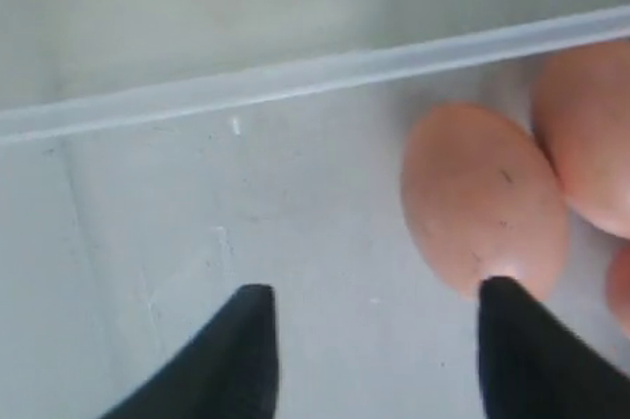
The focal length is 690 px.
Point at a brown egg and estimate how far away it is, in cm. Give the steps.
Location: (484, 203)
Endpoints: (402, 198), (561, 201)
Size in pixels = √((561 - 402)² + (201 - 198)²) = 159 px
Real size ≈ 4.1 cm
Depth = focal length · real size / size in pixels = 690 · 4.1 / 159 = 17.8 cm
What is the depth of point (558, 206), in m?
0.176
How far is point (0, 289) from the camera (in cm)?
19.7
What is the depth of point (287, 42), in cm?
20.0
